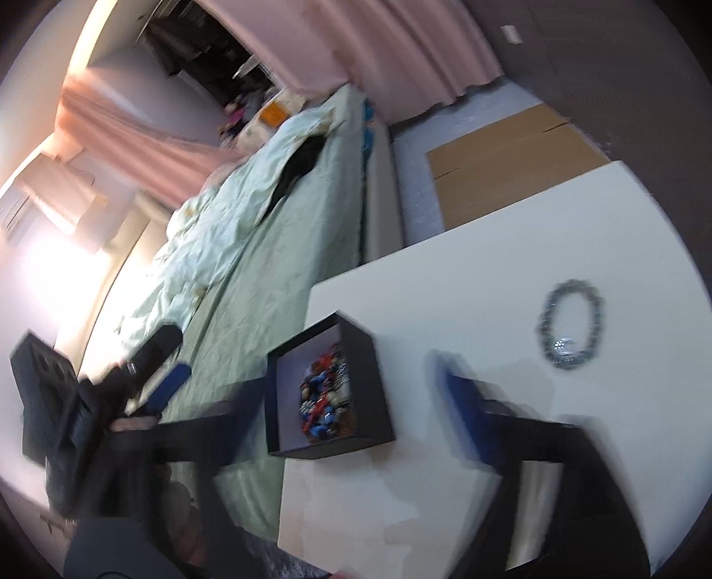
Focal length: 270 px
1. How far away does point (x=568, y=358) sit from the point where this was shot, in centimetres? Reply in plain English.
The distance from the camera to point (x=568, y=358) is 15.1 cm.
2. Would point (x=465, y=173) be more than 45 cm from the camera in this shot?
yes
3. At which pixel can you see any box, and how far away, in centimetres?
(x=378, y=401), 22.3 cm
